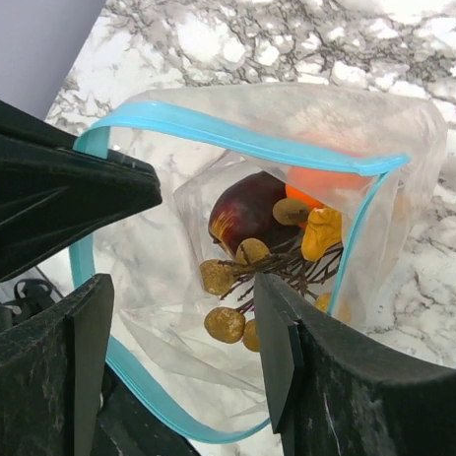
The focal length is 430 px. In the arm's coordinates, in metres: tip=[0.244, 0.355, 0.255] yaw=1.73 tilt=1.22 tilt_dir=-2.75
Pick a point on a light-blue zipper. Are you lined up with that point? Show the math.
Light-blue zipper: at (156, 122)
Where the gripper would land if lowered vertically: (351, 317)
Offset right in the image ≈ 0.003 m
Offset up in the image ≈ 0.051 m
Image right, in the arm's axes = (cos(yaw), sin(yaw)) = (cos(1.73), sin(1.73)) = (-0.159, 0.987)
Image up, in the arm's axes = (-sin(yaw), cos(yaw)) = (-0.987, -0.159)
Move = offset right × image right + offset up × image up = 0.003 × (-0.159, 0.987) + 0.051 × (-0.987, -0.159) = (-0.051, -0.005) m
Target = tip + move = (0.244, 0.355) + (-0.051, -0.005) = (0.193, 0.350) m
Distance to move = √((-0.051)² + (-0.005)²) = 0.051 m
Lined up (within 0.02 m)? 0.051 ≥ 0.02, so no
